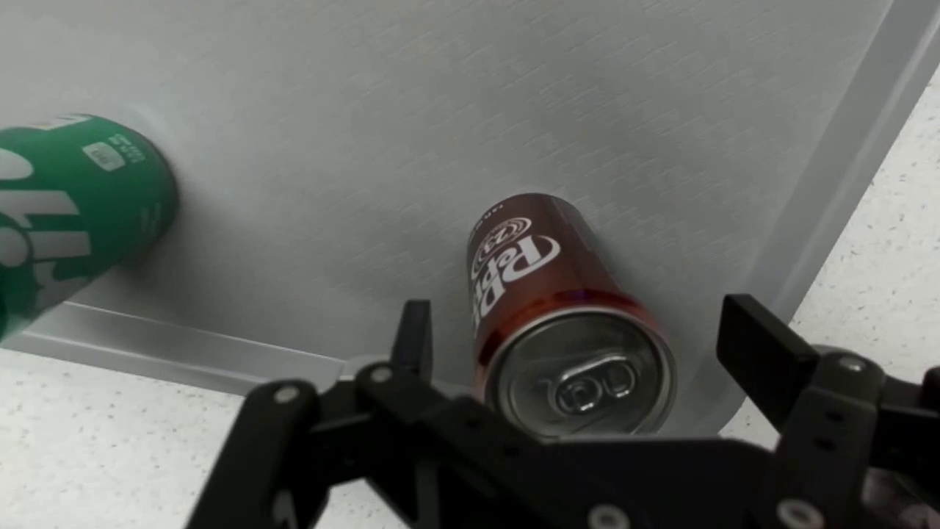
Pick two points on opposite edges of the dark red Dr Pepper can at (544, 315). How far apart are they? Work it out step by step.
Real size: about 5.2 cm
Edges: (473, 321), (644, 308)
Apparent size = sqrt((644 - 473)^2 + (321 - 308)^2) = 171 px
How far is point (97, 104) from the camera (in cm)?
21.3
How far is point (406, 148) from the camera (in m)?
0.224
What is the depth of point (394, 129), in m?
0.221
